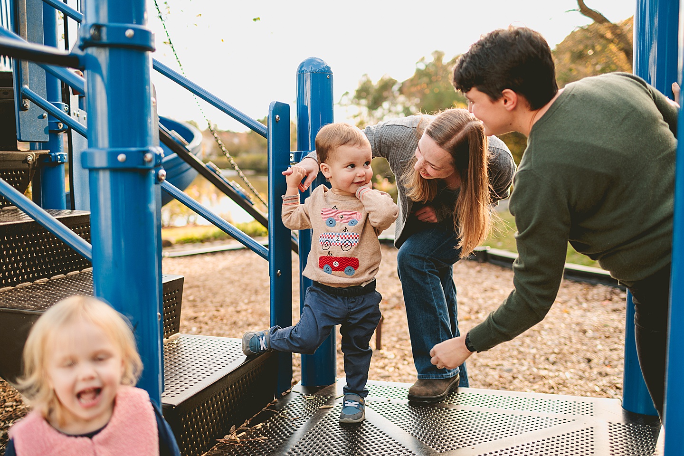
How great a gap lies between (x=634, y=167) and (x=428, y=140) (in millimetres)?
821

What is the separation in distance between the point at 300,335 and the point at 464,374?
907 mm

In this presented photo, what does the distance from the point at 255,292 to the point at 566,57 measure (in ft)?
17.0

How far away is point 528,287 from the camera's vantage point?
162 cm

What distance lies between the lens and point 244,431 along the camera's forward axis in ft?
6.96

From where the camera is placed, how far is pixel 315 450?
6.44ft

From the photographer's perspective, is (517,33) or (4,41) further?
(517,33)

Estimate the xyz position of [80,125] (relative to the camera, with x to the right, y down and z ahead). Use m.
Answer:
(-1.13, -0.44, 2.46)

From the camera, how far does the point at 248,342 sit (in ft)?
7.49

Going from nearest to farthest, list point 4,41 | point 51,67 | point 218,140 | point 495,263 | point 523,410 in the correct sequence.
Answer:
point 4,41 < point 51,67 < point 523,410 < point 218,140 < point 495,263

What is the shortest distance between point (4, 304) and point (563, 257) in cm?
185

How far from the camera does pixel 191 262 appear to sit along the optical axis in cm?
730

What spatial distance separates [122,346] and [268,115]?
4.24ft

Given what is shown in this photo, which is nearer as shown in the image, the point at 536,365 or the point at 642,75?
the point at 642,75

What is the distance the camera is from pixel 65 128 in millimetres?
3305

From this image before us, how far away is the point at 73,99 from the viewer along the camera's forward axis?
3.82 meters

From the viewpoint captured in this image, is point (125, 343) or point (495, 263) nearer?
point (125, 343)

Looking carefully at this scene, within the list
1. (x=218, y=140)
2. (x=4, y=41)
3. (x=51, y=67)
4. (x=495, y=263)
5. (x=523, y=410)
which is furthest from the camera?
(x=495, y=263)

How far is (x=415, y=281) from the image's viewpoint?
2.43m

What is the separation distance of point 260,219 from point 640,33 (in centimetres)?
190

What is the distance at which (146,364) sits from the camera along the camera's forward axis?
140 centimetres

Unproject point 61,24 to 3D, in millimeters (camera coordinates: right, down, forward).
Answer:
(-2439, -1766, 4977)

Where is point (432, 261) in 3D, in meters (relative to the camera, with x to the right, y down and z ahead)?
(0.38, 0.14, 2.45)
